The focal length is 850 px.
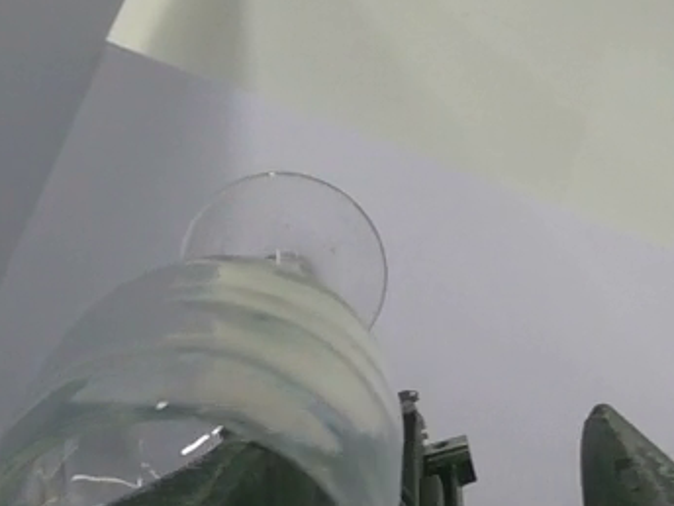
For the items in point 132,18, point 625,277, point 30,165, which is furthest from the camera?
point 132,18

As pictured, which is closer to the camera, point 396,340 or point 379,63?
point 396,340

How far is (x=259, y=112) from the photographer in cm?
99.7

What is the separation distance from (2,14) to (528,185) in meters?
0.560

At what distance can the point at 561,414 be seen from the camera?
0.862 metres

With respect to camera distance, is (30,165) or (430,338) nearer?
(430,338)

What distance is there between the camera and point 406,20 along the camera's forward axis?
1.052m

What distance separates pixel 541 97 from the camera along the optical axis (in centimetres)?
100.7

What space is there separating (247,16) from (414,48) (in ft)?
0.666

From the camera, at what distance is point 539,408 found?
0.867 meters

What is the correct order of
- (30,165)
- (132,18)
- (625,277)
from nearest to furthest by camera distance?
(625,277), (30,165), (132,18)

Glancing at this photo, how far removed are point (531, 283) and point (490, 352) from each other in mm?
89

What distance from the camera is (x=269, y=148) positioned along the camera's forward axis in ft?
3.232

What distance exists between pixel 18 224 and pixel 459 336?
1.612 ft

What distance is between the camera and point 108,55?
1.029 meters

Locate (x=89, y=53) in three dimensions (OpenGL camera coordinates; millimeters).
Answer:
(-266, 217, -1011)

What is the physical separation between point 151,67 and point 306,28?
18.6 centimetres

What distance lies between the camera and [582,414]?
0.860 m

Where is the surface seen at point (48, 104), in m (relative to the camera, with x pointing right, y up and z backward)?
(-0.298, 0.154, -0.972)

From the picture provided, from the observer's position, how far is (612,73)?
1006 mm

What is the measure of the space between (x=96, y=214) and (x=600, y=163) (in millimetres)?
572

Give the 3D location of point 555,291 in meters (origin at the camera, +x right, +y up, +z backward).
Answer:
(0.240, -0.041, -0.903)
